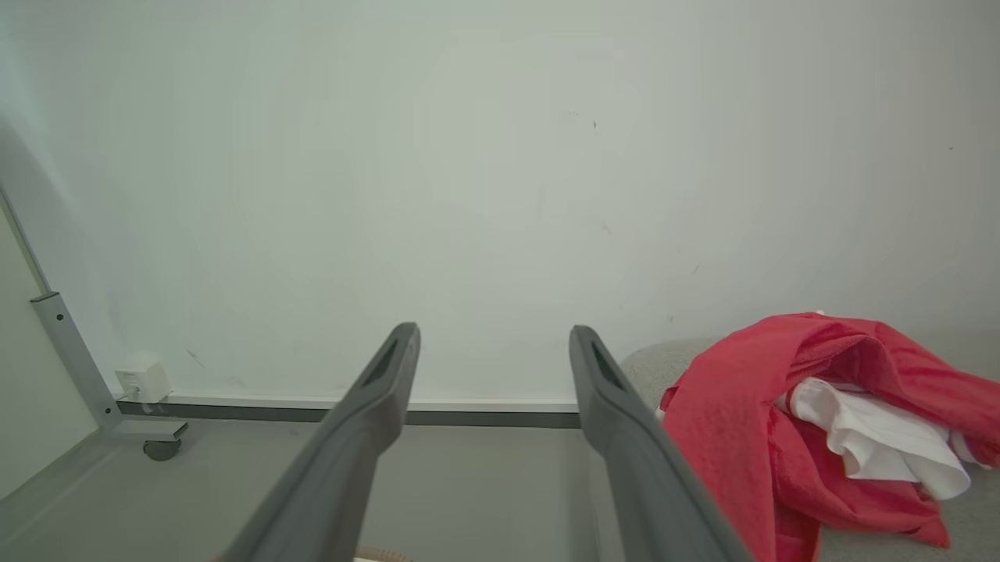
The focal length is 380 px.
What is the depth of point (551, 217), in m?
0.629
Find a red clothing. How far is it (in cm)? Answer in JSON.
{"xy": [769, 469], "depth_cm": 20.1}
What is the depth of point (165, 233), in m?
0.695
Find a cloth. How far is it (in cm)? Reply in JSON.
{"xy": [891, 446], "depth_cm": 19.5}
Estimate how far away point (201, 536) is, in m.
0.587
